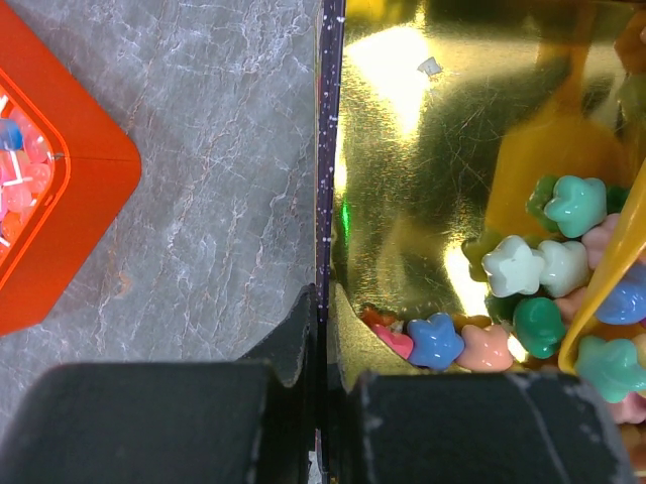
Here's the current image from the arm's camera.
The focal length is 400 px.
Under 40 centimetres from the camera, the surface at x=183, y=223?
yep

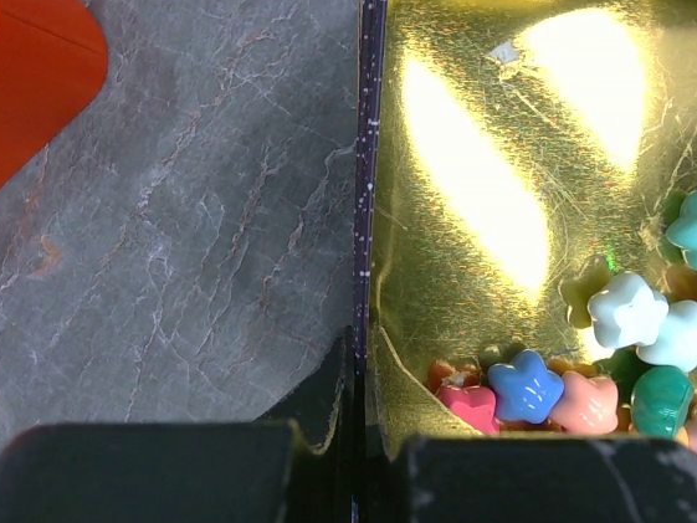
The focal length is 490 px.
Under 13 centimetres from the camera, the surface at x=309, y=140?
nope

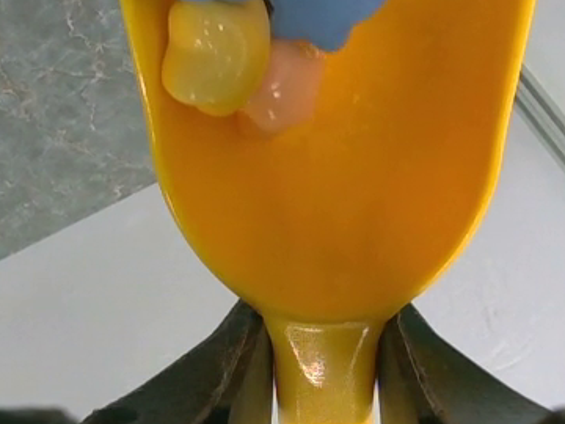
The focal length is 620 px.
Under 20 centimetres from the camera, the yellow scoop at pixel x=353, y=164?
yep

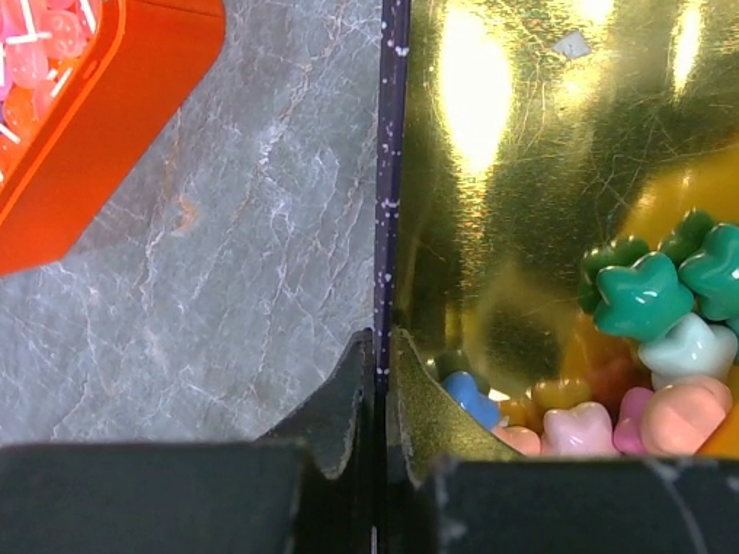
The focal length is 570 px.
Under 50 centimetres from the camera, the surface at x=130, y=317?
yep

